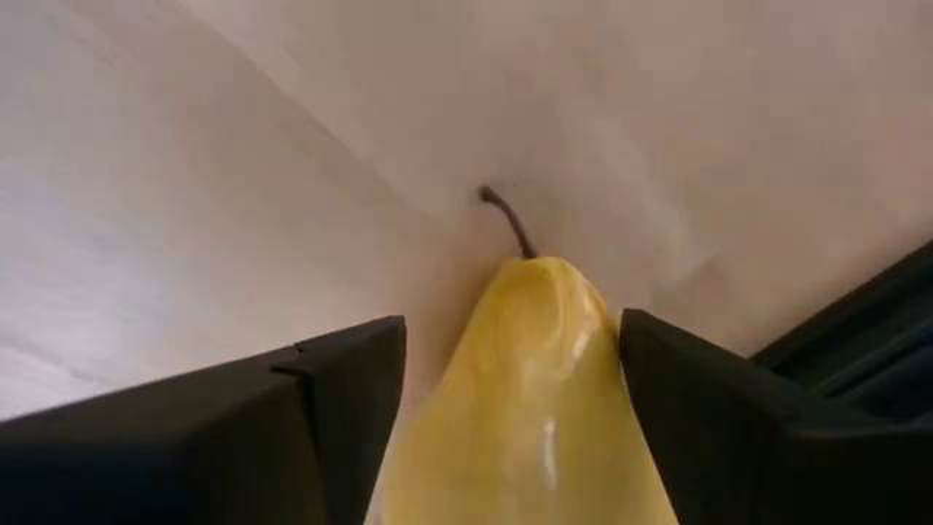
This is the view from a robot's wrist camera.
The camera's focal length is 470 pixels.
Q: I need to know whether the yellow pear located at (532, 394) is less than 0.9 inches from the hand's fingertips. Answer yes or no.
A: yes
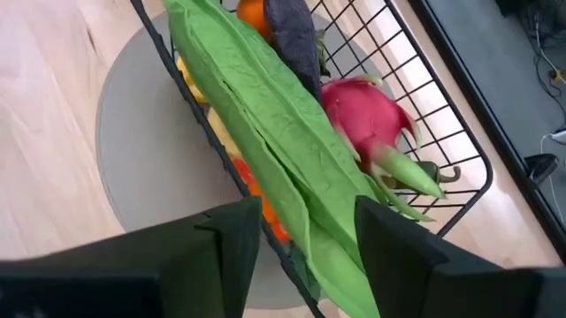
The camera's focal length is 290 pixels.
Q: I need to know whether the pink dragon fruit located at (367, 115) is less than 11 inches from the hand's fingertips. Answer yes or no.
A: yes
